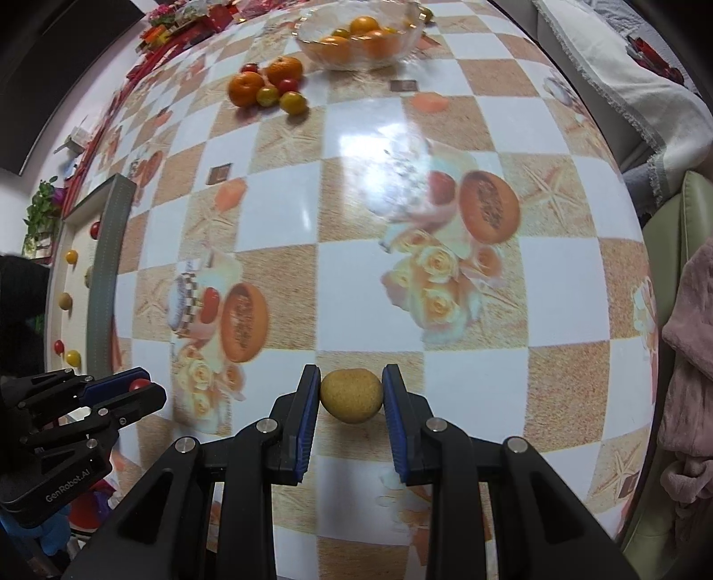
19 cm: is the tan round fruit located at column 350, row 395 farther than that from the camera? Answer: no
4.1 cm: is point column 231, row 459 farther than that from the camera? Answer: yes
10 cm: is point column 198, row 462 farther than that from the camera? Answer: no
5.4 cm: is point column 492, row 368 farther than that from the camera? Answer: yes
